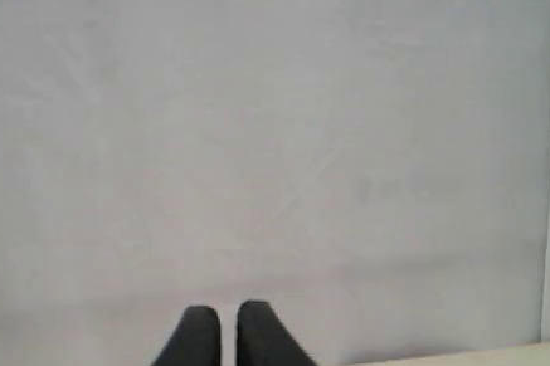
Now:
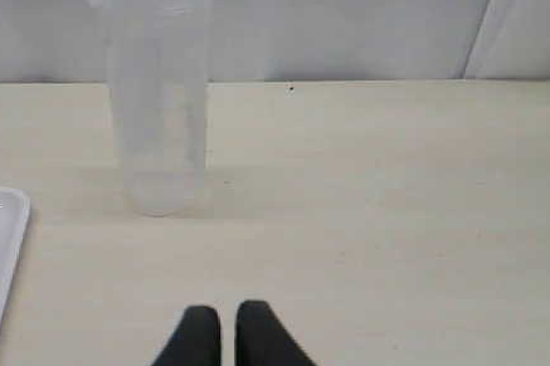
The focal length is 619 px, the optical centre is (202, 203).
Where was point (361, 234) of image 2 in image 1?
out of view
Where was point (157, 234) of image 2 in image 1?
out of view
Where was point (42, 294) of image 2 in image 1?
out of view
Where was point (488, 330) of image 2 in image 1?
out of view
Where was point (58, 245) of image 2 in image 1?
out of view
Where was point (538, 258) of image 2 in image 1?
out of view
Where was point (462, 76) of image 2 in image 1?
[540, 339]
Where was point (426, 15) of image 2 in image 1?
[485, 287]
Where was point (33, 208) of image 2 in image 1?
out of view
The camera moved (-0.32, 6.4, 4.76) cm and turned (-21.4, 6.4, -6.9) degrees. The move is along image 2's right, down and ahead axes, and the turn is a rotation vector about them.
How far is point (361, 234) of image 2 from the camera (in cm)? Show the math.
Same point in image 1: out of view, so can't triangulate
Depth by eye ≈ 48.0 cm
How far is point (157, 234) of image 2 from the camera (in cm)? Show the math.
Same point in image 1: out of view, so can't triangulate
Depth by eye ≈ 48.0 cm
